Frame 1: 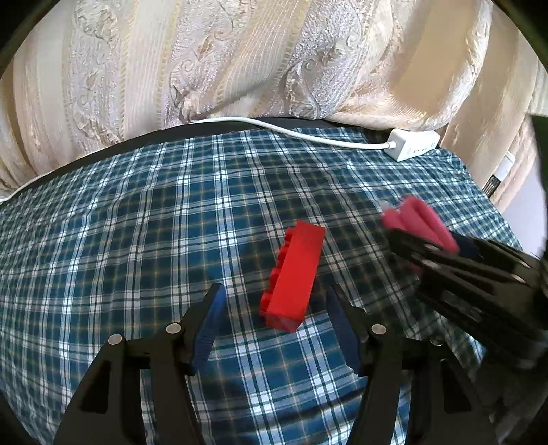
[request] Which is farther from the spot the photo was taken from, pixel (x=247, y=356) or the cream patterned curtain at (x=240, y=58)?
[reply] the cream patterned curtain at (x=240, y=58)
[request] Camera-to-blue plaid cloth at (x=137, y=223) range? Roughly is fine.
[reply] ~0.16 m
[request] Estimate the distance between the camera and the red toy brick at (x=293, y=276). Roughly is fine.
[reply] ~0.11 m
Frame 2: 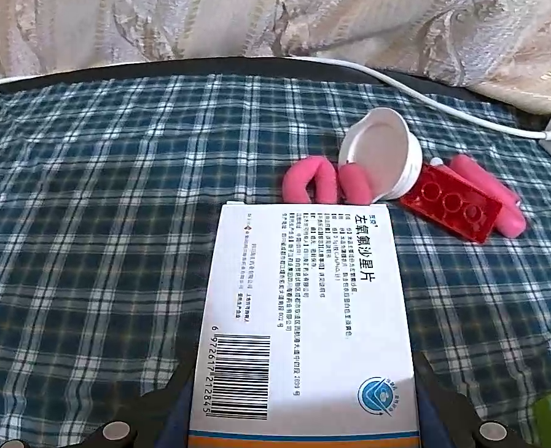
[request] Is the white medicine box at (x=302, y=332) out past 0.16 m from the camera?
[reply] no
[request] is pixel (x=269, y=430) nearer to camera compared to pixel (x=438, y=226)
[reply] yes
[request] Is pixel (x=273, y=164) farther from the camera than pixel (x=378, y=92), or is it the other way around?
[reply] pixel (x=378, y=92)
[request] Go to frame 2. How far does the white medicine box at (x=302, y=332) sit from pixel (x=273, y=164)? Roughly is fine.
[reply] ~0.18 m
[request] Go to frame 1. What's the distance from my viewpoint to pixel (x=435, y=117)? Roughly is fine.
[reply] ~0.21 m
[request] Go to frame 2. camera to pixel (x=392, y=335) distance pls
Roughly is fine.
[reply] ~0.10 m
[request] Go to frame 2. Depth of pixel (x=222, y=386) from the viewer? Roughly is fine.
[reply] ~0.10 m
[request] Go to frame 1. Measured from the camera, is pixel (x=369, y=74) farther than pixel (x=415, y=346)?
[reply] yes
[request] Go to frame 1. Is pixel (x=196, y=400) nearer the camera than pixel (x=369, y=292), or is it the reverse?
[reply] pixel (x=196, y=400)
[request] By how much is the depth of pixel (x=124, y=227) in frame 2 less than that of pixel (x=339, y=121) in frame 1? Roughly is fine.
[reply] 0.07 m
